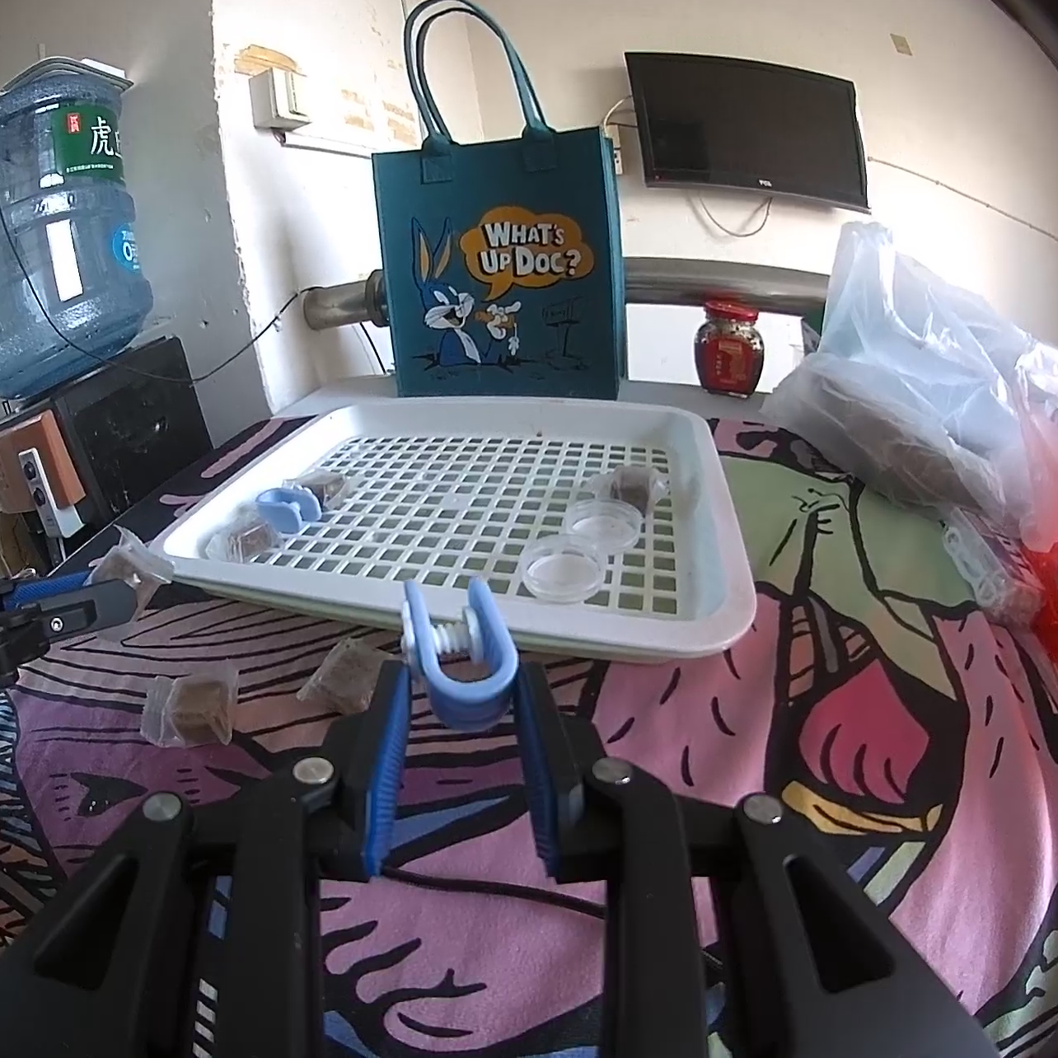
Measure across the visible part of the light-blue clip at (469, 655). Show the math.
Actual size ≈ 2.7 cm
Opposite edges: (405, 658), (517, 653)
Size in pixels = √((517 − 405)² + (658 − 653)²) = 112 px
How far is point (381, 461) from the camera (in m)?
0.38
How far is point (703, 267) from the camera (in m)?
0.48
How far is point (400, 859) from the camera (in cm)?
14.1
